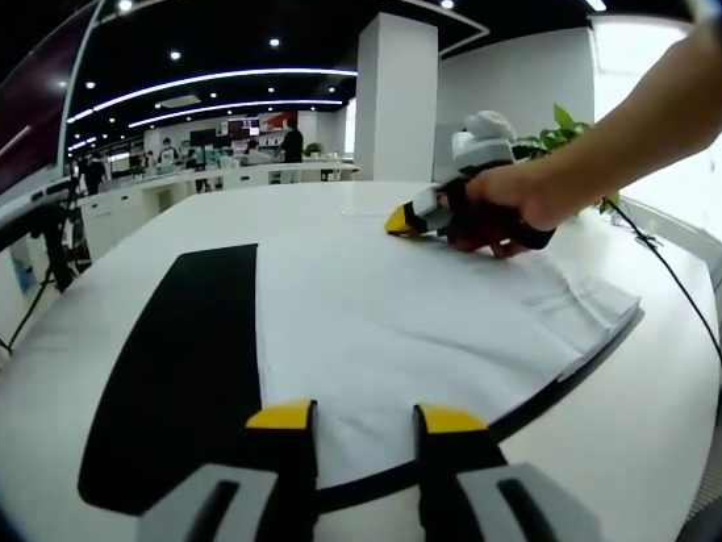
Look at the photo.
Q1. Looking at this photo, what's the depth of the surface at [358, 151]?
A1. 117.6 in

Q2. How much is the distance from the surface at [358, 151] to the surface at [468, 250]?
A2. 118.4 in

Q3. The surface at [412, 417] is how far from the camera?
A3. 4.5 in

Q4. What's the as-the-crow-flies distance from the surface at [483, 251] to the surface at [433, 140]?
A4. 116.8 in

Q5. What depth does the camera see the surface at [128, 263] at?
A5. 11.1 in

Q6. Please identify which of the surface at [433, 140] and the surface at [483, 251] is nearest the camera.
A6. the surface at [483, 251]

